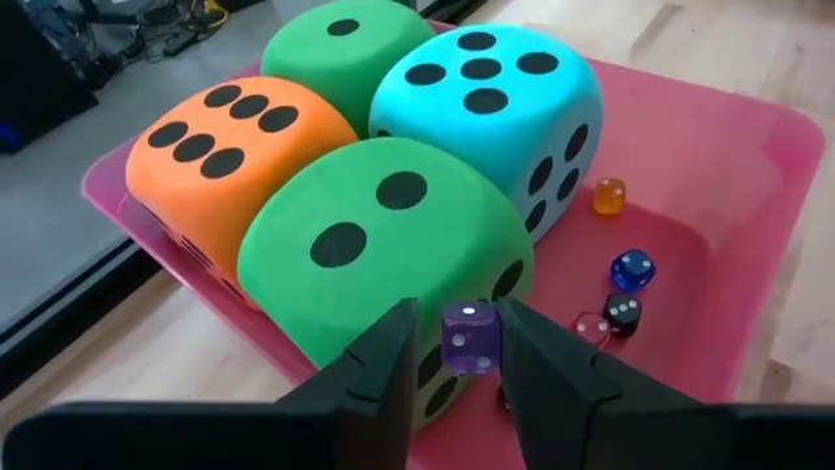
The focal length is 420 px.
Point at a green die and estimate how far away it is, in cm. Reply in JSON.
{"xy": [389, 227], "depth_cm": 12.9}
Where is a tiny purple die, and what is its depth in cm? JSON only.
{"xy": [471, 327], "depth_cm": 9.9}
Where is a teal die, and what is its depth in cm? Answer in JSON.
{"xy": [488, 93], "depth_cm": 16.4}
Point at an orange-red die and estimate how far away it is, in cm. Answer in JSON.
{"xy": [230, 144], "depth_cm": 16.4}
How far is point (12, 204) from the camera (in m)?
1.719
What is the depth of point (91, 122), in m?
2.047
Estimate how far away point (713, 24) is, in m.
0.315
